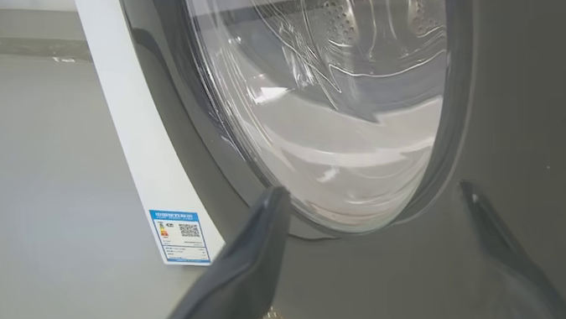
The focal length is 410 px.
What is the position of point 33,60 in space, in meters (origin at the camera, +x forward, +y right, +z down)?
(1.399, -0.730, -0.301)

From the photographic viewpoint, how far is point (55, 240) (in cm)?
76.5

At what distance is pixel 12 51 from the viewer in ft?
4.576

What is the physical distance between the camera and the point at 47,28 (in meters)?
1.387

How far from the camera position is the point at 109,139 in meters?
0.996

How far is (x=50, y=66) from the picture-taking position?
53.05 inches

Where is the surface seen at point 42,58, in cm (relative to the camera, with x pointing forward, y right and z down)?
(140.6, -70.9, -30.8)

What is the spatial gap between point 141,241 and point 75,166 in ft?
0.933

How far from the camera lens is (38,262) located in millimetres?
730

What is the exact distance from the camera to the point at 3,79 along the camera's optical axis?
1.288 metres

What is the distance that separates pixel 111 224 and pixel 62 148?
29.3 cm

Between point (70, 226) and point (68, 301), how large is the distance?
16.0 centimetres

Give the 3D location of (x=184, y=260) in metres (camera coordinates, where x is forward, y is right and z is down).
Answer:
(0.662, -0.136, 0.146)

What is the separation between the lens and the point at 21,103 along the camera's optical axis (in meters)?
1.160

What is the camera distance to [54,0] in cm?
143.7
